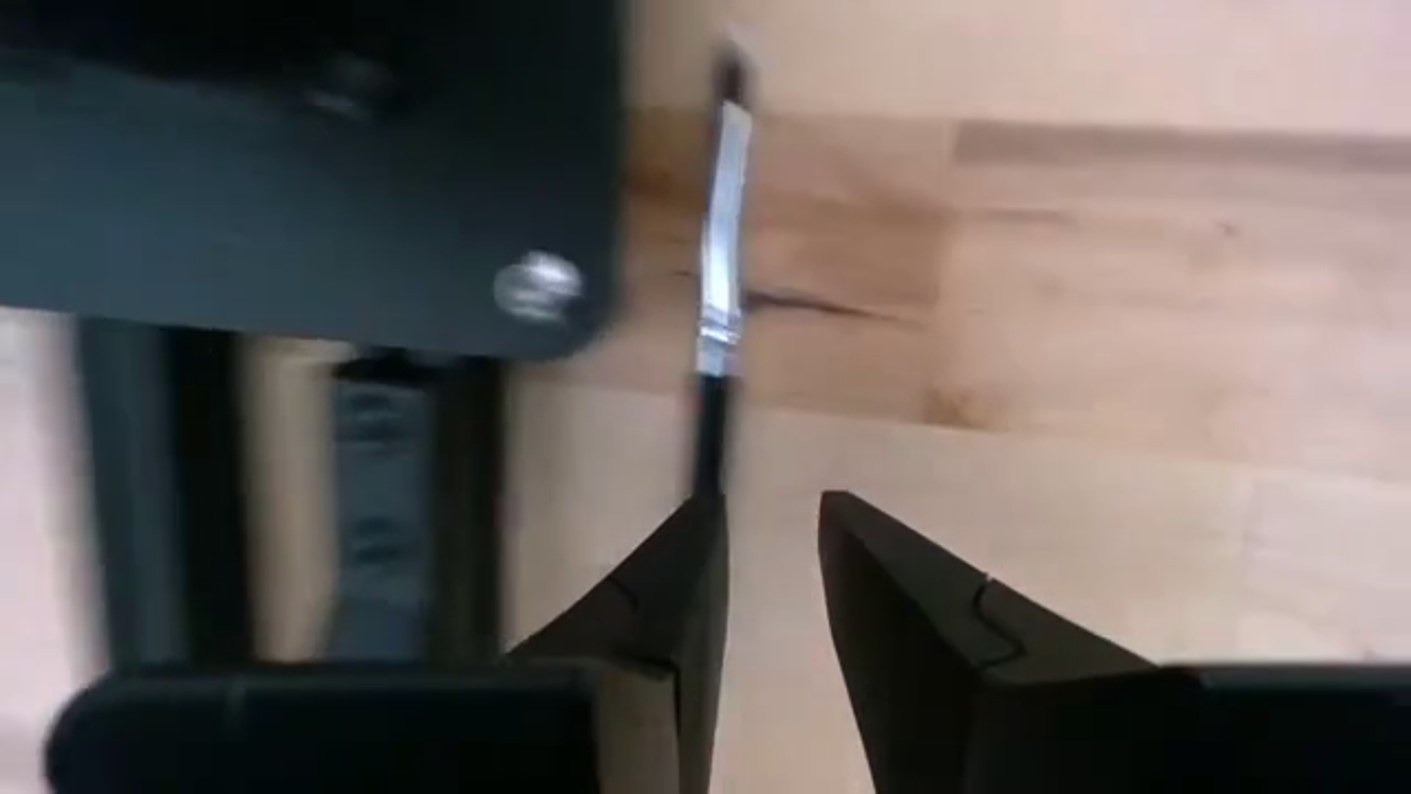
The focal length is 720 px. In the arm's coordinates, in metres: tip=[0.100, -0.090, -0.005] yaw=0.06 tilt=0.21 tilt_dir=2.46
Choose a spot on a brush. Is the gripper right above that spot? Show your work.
Brush: at (713, 331)
Spot straight below the gripper: (784, 488)
Error right in the picture ≈ -0.013 m
Error up in the picture ≈ 0.028 m
Picture right, in the arm's axes = (cos(yaw), sin(yaw)) = (cos(0.06), sin(0.06)) = (0.998, 0.060)
Picture up, in the arm's axes = (-sin(yaw), cos(yaw)) = (-0.060, 0.998)
Move = error right * picture right + error up * picture up = -0.013 * (0.998, 0.060) + 0.028 * (-0.060, 0.998) = (-0.015, 0.027) m
New position = tip + move = (0.100, -0.090) + (-0.015, 0.027) = (0.085, -0.063) m
Length of the move = sqrt((-0.015)^2 + 0.027^2) = 0.031 m
Lined up (within 0.02 m)? 0.031 >= 0.02, so no
